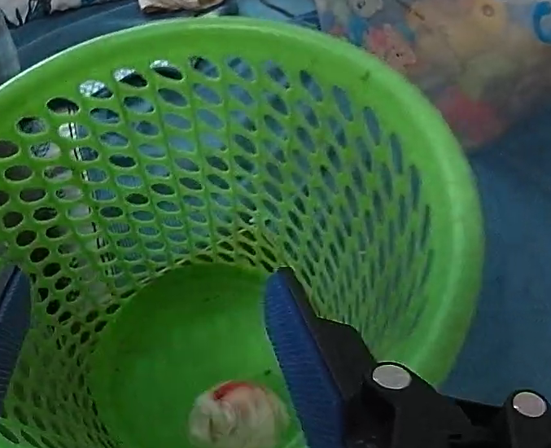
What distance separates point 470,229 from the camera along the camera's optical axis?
192 mm

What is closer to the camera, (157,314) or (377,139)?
(377,139)

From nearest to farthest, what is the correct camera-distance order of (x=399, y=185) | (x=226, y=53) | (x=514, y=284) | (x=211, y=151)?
1. (x=399, y=185)
2. (x=226, y=53)
3. (x=211, y=151)
4. (x=514, y=284)

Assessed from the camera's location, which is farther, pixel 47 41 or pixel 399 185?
pixel 47 41

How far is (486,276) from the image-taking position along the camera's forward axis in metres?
0.506

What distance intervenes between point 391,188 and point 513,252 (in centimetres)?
33.6

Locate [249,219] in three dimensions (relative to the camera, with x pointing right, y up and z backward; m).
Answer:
(-0.020, 0.004, -0.396)

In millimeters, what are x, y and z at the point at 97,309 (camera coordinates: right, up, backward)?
(-141, -72, -385)

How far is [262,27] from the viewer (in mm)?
273

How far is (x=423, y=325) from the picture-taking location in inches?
7.09

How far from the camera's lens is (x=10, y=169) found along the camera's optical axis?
0.265 metres

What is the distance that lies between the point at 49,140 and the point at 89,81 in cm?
4.5

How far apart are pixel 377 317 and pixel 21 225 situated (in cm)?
21.9

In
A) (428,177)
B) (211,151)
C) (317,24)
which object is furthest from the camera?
(317,24)

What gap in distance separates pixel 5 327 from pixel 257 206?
29.6 centimetres

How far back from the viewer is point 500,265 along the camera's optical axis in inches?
20.15

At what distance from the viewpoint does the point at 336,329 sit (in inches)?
3.89

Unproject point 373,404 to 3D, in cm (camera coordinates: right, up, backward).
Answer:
(1.8, -3.1, -8.2)

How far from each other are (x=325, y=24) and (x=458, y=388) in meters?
0.585

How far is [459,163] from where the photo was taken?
211 millimetres

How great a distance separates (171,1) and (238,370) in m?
0.734

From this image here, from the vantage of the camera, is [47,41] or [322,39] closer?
[322,39]

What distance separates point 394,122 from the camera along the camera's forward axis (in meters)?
0.246
